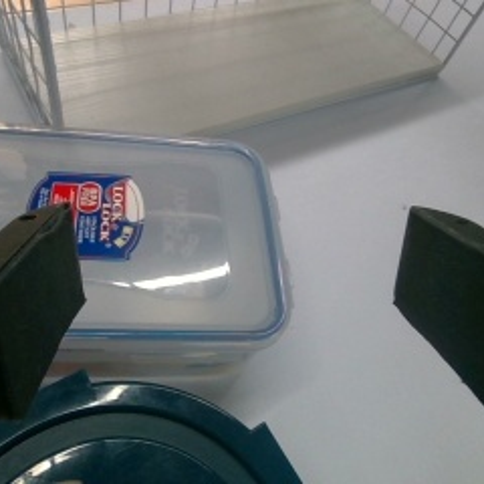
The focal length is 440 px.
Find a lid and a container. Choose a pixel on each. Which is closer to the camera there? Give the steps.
Lid: pixel (172, 196), depth ≈ 22.5 cm
Container: pixel (142, 65), depth ≈ 36.9 cm
Depths: 22.5 < 36.9
Closer: lid
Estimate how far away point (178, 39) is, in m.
0.398
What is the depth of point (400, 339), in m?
0.277
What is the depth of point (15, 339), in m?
0.077
